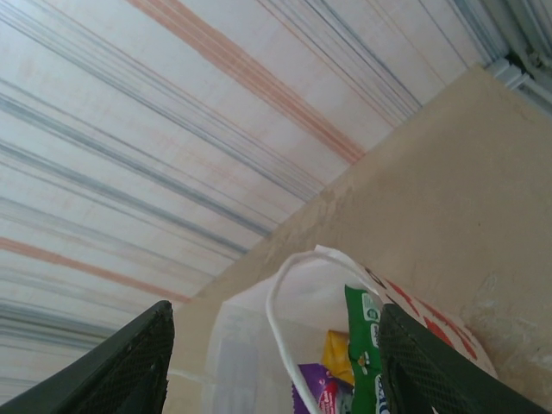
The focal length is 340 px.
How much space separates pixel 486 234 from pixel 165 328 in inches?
17.17

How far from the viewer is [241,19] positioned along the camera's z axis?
0.459m

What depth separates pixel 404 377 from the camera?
0.267ft

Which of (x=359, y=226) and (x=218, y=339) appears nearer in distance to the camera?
(x=218, y=339)

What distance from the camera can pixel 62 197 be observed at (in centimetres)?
64.9

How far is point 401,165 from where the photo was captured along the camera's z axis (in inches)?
22.19

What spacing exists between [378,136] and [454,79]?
14.8 cm

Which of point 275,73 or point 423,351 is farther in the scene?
point 275,73

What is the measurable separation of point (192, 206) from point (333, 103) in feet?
1.131

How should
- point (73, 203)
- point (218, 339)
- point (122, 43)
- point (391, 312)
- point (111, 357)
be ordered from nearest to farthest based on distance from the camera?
point (111, 357) < point (391, 312) < point (218, 339) < point (122, 43) < point (73, 203)

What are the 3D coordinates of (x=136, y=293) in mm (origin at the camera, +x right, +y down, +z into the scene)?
(-368, 238, 907)

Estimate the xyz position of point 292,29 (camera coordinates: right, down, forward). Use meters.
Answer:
(0.026, -0.245, 0.474)

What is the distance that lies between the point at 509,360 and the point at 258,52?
48.6cm

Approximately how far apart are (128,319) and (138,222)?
0.435 meters

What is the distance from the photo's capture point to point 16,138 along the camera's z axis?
551mm

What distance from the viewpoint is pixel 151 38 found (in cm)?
46.4

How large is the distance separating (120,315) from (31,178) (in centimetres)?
51.5

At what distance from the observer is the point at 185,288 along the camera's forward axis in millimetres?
907

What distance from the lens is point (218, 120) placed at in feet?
1.853

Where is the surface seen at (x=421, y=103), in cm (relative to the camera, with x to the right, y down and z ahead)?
(25.1, -17.4, 57.5)

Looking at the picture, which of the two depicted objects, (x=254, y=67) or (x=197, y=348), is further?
(x=197, y=348)

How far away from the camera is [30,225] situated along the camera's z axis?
2.269 ft

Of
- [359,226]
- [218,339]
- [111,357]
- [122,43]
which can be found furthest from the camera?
[359,226]
